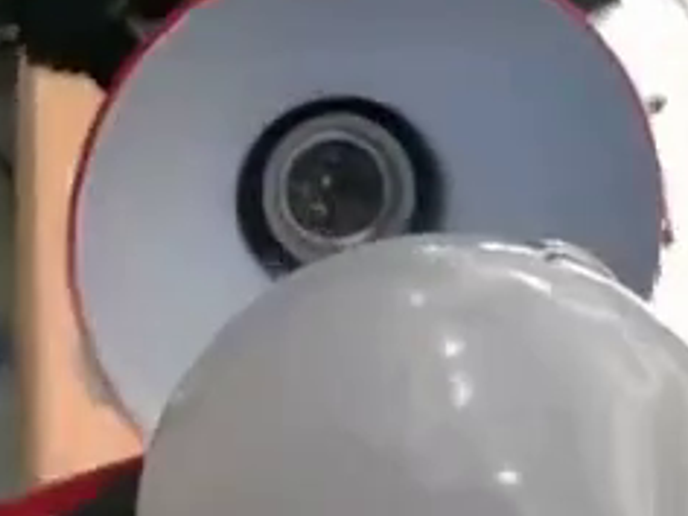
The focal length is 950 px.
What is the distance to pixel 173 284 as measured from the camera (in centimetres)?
17.0

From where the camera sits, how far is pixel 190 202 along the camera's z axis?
0.174 m

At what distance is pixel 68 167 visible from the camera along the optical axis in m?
1.130

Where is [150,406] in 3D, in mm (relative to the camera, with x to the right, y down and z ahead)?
(-33, 26, 164)

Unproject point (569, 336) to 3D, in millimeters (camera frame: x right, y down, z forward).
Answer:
(19, 7, 77)

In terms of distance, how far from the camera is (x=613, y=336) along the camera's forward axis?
78 mm

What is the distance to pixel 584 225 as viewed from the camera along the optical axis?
183 mm

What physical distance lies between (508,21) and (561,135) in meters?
0.025

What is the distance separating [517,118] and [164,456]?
12.6 centimetres

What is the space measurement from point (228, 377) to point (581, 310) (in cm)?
3.0

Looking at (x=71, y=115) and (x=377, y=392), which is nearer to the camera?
(x=377, y=392)

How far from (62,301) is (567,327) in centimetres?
98.0

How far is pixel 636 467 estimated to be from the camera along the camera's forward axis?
0.240 feet

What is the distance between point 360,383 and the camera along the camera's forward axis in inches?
2.92

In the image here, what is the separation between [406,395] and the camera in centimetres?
7.3

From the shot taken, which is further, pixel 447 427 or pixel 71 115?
pixel 71 115

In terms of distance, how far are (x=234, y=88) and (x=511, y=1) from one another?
0.187ft

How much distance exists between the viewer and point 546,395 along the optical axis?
0.074 metres

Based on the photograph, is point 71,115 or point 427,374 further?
point 71,115

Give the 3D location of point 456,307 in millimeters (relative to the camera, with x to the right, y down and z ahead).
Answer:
(9, 4, 77)
